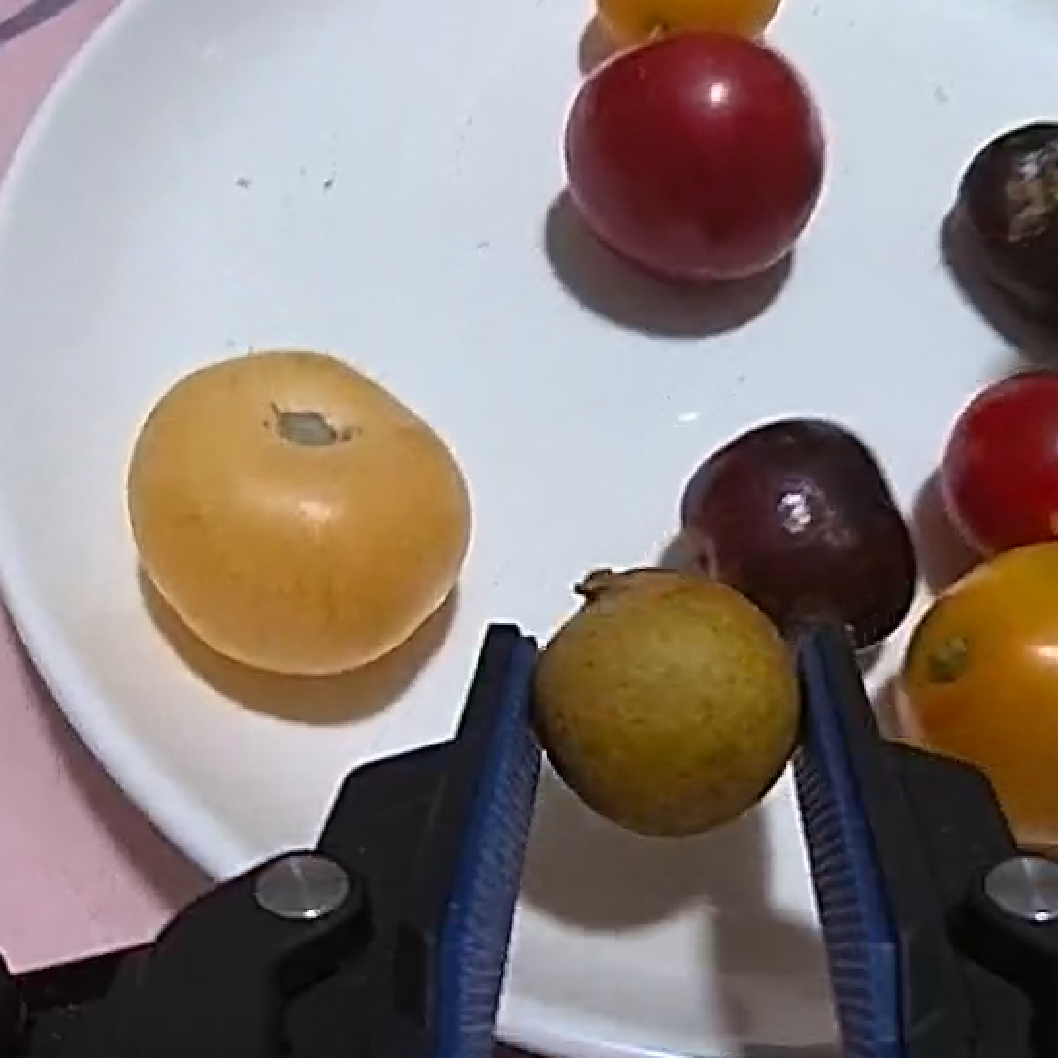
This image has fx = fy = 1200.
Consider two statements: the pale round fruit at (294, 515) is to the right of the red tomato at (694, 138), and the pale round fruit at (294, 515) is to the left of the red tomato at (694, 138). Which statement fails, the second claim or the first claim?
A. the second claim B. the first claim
B. the first claim
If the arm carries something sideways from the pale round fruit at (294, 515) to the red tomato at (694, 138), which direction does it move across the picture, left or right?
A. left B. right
B. right
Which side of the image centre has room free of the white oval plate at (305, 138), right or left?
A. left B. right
B. right
